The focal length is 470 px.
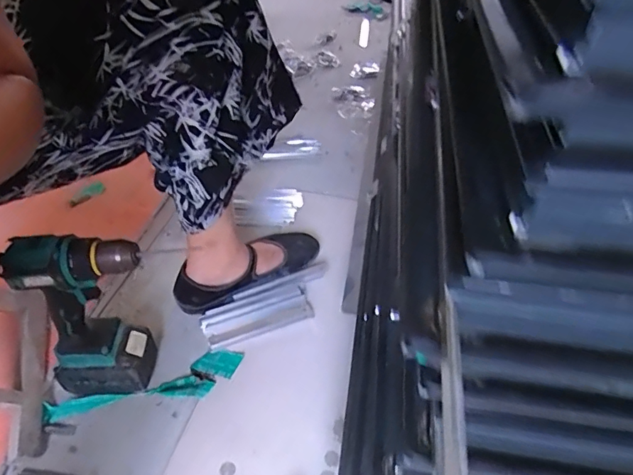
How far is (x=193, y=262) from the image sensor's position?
69.3 centimetres

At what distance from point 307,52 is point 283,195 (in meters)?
0.725

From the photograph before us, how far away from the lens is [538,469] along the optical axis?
12.92 inches

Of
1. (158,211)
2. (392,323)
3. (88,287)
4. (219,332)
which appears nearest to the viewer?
(392,323)

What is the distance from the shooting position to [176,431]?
0.610m

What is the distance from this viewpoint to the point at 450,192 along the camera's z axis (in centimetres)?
27.0

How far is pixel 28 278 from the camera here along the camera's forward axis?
0.490 m

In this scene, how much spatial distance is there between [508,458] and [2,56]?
16.79 inches

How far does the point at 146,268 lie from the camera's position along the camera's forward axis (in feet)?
2.697

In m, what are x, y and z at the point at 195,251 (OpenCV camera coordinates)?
(-0.178, 0.020, 0.686)

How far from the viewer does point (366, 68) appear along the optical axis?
1360mm

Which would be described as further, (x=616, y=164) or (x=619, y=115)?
(x=616, y=164)

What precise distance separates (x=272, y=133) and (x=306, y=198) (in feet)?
1.164

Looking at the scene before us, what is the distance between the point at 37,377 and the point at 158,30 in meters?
0.494

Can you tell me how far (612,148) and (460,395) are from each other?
0.351 feet

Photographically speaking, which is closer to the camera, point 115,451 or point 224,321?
point 115,451

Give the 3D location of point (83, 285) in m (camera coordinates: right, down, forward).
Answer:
(-0.264, 0.054, 0.523)

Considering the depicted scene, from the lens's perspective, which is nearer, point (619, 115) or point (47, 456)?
point (619, 115)

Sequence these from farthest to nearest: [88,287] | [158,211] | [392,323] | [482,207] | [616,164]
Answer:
[158,211], [88,287], [392,323], [482,207], [616,164]

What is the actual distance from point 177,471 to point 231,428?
0.082 meters

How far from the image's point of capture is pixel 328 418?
623mm

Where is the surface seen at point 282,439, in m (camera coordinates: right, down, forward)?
(-0.044, 0.258, 0.604)

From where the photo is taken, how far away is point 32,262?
480 millimetres
